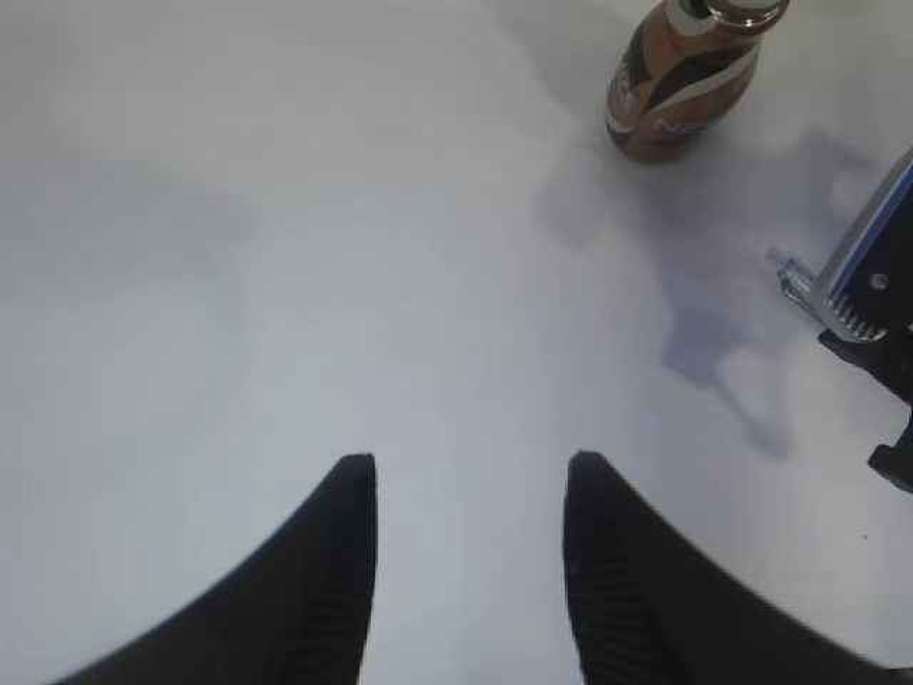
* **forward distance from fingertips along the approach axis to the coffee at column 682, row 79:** 21 cm.
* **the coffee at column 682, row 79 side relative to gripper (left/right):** Right.
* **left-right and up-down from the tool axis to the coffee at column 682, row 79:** Right 9 cm, then up 6 cm.
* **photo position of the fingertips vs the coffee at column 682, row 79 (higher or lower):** Lower.
